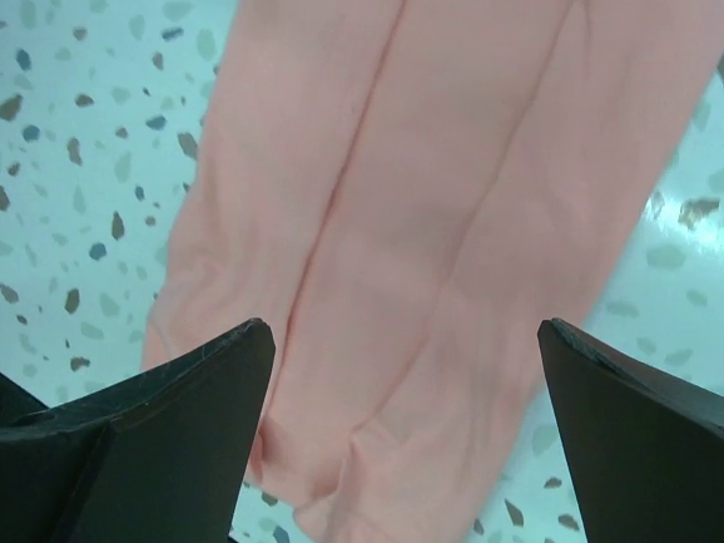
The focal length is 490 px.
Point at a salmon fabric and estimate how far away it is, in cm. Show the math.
Position in the image: (439, 142)
Opposite edges: (217, 84), (603, 284)
Size in the image = √((603 − 217)² + (284 − 84)²) = 435 px
Actual size ≈ 26.3 cm
Distance = focal length × actual size ÷ size in the image = 490 × 26.3 ÷ 435 = 29.6 cm
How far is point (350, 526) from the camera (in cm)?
32.2
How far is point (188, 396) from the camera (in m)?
0.09
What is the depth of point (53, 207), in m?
0.35
